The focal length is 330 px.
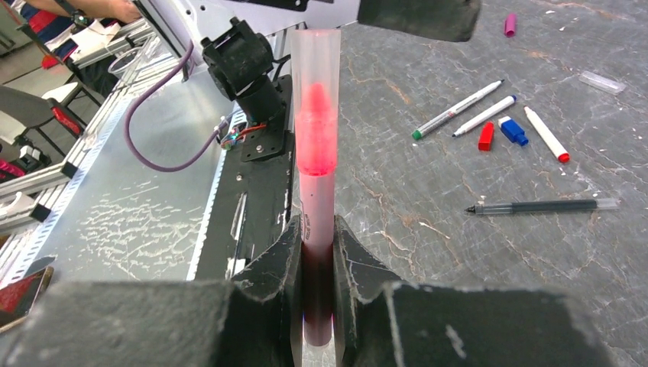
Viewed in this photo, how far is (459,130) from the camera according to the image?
37.9 cm

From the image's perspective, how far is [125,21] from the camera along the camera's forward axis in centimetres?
119.8

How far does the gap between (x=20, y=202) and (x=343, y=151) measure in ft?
2.18

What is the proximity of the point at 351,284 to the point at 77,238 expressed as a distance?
61.7cm

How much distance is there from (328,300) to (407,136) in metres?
0.33

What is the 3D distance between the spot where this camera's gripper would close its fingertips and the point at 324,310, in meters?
0.04

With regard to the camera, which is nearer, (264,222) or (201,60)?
(264,222)

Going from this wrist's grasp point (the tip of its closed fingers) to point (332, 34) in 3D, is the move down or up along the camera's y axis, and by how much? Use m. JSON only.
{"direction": "up", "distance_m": 0.054}

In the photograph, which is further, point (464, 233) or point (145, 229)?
point (145, 229)

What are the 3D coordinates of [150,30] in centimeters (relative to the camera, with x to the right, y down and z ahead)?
(-57.2, -51.2, 108.7)

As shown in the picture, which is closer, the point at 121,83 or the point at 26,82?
the point at 121,83

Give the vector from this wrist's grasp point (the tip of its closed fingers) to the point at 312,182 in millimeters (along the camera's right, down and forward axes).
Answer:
(-1, -17, -51)

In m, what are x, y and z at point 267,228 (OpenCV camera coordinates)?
(-0.067, 0.053, 0.402)

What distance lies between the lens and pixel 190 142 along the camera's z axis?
0.59 metres

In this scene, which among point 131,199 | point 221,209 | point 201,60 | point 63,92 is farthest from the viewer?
point 63,92

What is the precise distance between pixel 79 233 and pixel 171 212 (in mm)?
192

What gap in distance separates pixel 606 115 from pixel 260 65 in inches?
15.69

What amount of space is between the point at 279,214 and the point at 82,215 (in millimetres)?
398

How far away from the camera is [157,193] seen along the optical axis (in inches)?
20.83

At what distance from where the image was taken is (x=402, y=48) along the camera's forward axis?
20.98 inches

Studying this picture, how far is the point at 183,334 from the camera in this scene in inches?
1.25

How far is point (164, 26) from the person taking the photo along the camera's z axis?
2.274 ft

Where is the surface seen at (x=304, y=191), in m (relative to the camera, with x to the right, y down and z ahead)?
(-0.005, 0.002, 0.101)

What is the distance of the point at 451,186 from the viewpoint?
0.34 metres

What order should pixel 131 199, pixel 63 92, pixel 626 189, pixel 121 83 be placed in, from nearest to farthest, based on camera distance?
1. pixel 626 189
2. pixel 131 199
3. pixel 121 83
4. pixel 63 92

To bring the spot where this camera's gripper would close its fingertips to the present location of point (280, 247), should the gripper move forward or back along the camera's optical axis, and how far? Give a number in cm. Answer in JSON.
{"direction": "back", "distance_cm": 4.4}

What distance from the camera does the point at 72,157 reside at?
2.417ft
